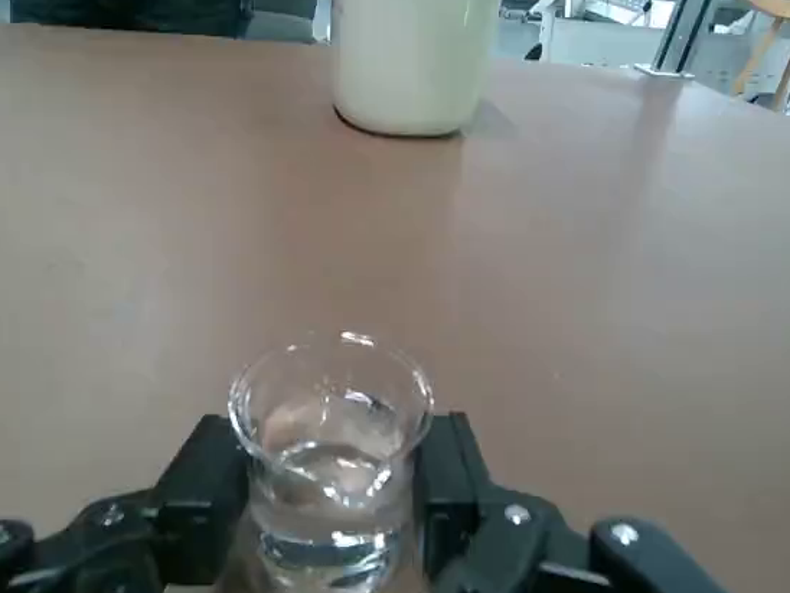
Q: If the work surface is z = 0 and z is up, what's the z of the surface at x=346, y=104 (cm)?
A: 1.8 centimeters.
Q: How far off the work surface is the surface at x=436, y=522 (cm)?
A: 6.4 centimeters.
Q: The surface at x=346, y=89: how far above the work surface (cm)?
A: 3.0 centimeters.
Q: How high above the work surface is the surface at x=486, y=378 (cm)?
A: 0.0 centimeters.
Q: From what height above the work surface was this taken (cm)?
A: 16.6 centimeters.
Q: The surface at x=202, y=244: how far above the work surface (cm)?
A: 0.0 centimeters.
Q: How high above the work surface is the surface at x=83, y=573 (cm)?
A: 6.7 centimeters.
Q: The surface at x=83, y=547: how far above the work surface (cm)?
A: 6.8 centimeters.
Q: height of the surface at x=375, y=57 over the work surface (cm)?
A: 6.3 centimeters.
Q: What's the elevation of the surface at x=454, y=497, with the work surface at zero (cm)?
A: 6.7 centimeters.
